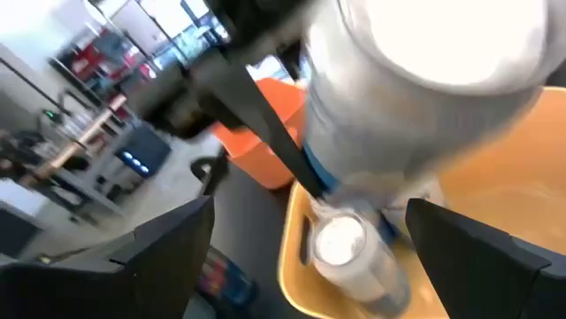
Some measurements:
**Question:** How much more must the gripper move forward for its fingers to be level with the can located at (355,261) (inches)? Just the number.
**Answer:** 3.7

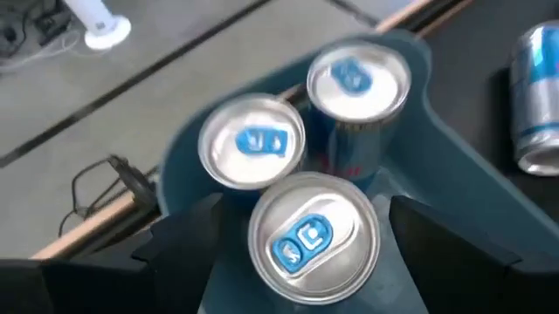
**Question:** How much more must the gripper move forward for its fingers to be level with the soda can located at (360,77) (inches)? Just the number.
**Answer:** 2.5

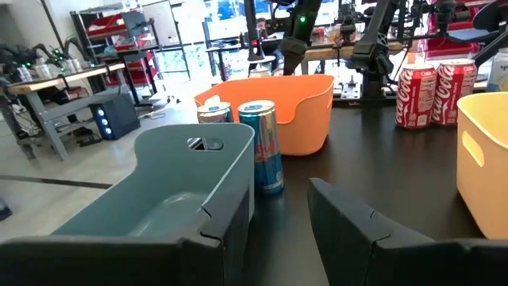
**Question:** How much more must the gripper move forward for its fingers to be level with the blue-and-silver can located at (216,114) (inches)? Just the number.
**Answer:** 11.2

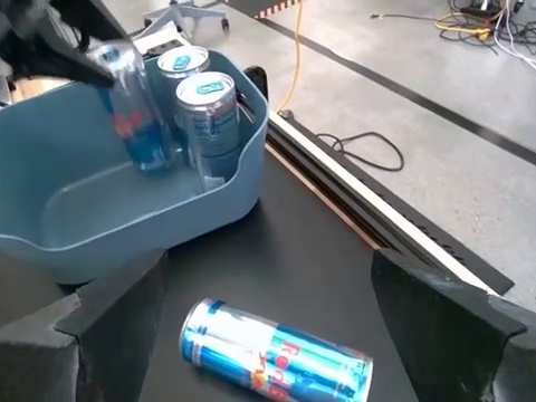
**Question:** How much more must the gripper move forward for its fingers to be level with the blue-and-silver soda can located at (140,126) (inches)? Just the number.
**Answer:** 11.2

